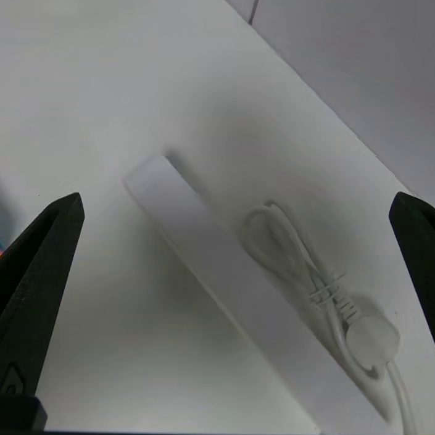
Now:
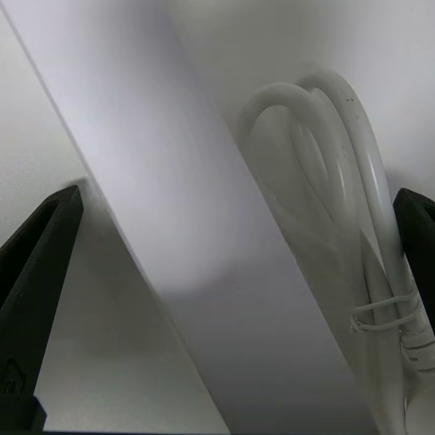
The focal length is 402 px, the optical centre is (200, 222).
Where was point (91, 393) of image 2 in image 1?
[193, 356]
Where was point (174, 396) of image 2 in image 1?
[233, 355]
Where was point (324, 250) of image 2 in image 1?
[294, 271]
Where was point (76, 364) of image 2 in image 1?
[184, 342]
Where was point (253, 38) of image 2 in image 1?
[247, 179]
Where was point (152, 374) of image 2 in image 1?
[221, 344]
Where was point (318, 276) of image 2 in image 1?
[294, 284]
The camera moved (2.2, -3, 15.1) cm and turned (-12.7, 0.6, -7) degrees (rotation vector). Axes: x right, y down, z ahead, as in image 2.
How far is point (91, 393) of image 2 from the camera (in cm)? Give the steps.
In image 1: (193, 356)
Lens distortion: small
Without the rotation = (193, 356) rotated by (12.7, -0.6, 7) degrees = (179, 261)
Parallax in y = 261 − 393 = -132 px
Pixels from centre = 261 − 222 = 39 px
Depth = (focal length × move down − pixels from centre × move ahead) ÷ parallax = (402 × (-3) − 39 × 15.1) ÷ (-132) = (-1206 − 588.9) ÷ (-132) = -1794.9 ÷ (-132) = 13.6 cm
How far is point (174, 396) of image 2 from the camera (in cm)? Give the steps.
In image 1: (233, 355)
Lens distortion: small
Without the rotation = (233, 355) rotated by (12.7, -0.6, 7) degrees = (217, 264)
Parallax in y = 264 − 396 = -132 px
Pixels from centre = 264 − 222 = 42 px
Depth = (focal length × move down − pixels from centre × move ahead) ÷ parallax = (402 × (-3) − 42 × 15.1) ÷ (-132) = (-1206 − 634.2) ÷ (-132) = -1840.2 ÷ (-132) = 13.9 cm
